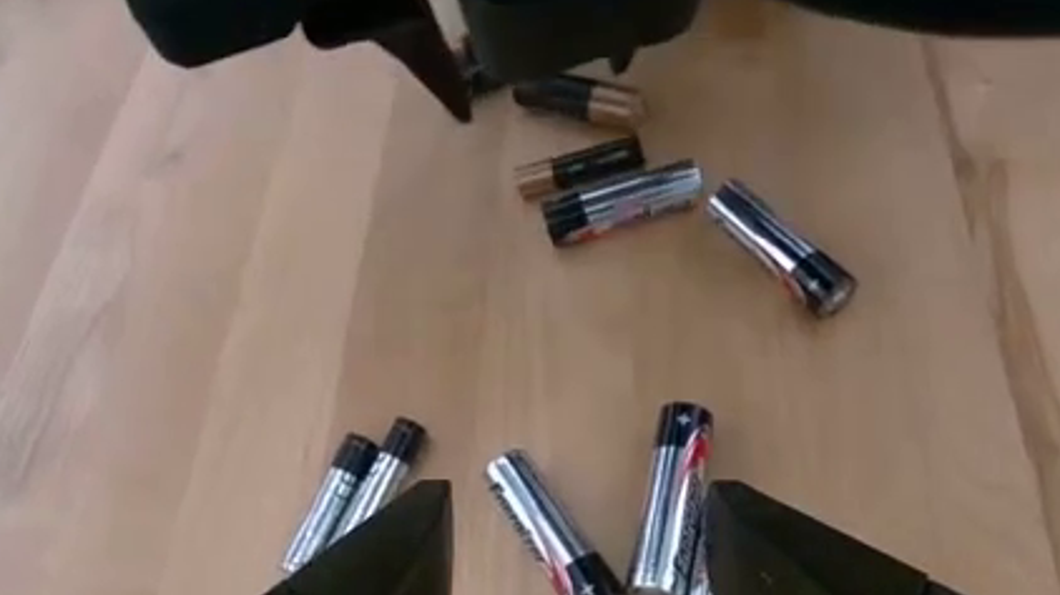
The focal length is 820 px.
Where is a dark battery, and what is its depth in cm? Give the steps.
Location: (616, 156)
Edge pixels: (516, 185), (642, 150)
Size in pixels = √((642 − 516)² + (185 − 150)²) = 131 px
True size ≈ 4.3 cm
Depth = focal length × true size / size in pixels = 820 × 4.3 / 131 = 26.9 cm
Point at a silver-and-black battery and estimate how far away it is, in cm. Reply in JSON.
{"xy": [589, 586], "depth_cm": 19.2}
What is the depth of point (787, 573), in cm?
8.2
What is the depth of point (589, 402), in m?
0.229
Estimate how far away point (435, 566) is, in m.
0.088
